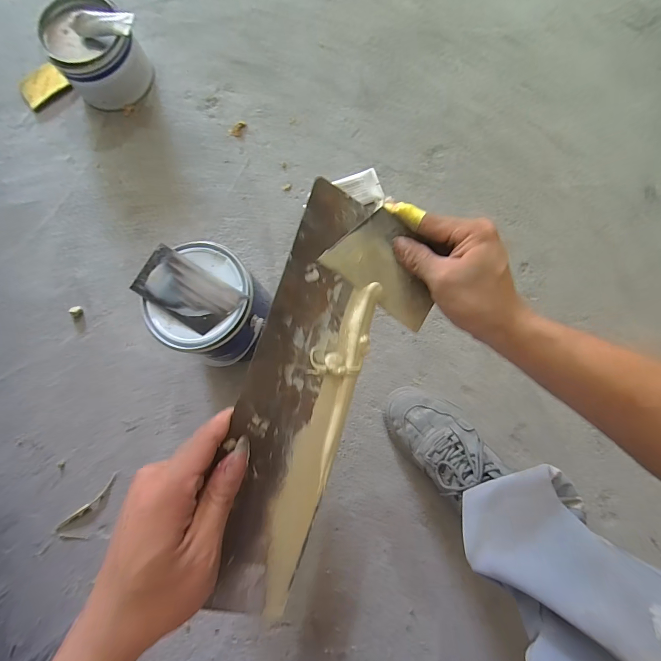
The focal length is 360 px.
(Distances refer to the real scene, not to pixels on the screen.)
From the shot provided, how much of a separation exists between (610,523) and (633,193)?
21.09 inches

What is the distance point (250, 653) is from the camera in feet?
1.732

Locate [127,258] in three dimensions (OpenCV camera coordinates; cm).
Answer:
(-37.2, -13.1, 66.5)

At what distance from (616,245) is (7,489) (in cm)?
107.3

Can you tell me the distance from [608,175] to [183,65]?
0.827 m

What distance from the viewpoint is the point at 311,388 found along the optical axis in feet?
0.897

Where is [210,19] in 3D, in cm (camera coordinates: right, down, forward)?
(-24.6, -63.8, 74.9)

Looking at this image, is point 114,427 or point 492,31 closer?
point 114,427

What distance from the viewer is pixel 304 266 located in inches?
11.20

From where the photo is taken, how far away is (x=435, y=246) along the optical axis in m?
0.298

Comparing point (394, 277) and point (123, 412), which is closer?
point (394, 277)

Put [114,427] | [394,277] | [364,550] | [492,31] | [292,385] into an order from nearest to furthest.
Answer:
[292,385]
[394,277]
[364,550]
[114,427]
[492,31]

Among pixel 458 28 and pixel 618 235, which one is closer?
pixel 618 235

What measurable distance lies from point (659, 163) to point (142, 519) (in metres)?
0.865

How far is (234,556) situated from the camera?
0.796 feet

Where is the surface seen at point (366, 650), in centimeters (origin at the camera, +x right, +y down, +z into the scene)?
(5.3, 47.1, 51.2)

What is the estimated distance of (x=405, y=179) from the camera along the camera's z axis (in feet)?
2.099

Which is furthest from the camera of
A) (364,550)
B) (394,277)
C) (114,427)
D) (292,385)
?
(114,427)

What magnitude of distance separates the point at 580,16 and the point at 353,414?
833mm

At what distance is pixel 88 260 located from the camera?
2.231 feet

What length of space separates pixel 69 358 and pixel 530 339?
28.00 inches

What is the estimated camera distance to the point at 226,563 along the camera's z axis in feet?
0.786

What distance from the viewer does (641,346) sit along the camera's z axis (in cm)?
54.8
